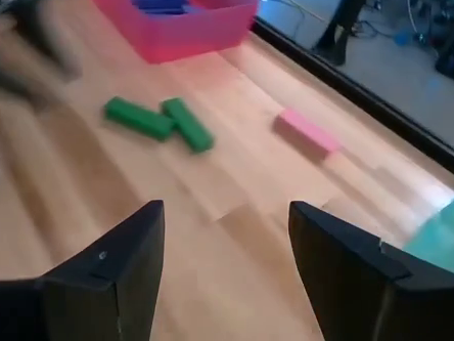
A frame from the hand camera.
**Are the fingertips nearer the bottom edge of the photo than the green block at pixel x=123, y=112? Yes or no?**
yes

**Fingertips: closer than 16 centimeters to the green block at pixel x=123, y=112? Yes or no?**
no

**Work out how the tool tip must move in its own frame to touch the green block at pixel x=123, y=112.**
left: 9.7 centimeters; down: 2.4 centimeters; forward: 25.0 centimeters

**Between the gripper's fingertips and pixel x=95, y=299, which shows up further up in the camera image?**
the gripper's fingertips

